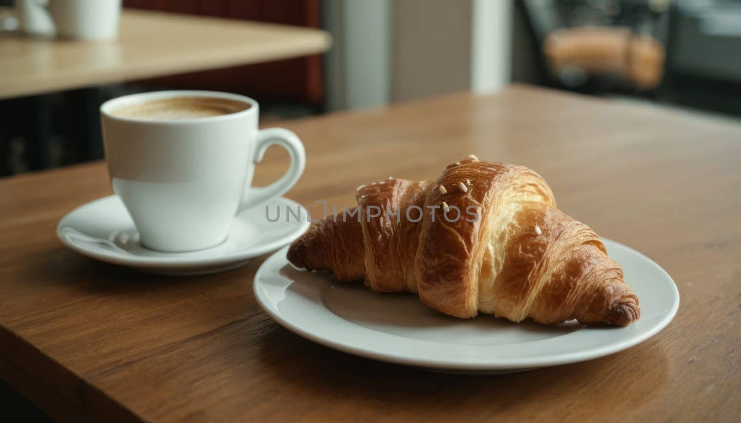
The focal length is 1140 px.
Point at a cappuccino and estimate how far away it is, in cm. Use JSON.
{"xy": [181, 107], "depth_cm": 66.1}
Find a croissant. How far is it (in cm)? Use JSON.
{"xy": [474, 246], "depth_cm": 51.9}
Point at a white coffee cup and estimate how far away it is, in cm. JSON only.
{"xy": [191, 169], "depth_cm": 61.3}
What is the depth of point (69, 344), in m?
0.536
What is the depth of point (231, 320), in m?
0.563
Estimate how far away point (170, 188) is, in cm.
61.5
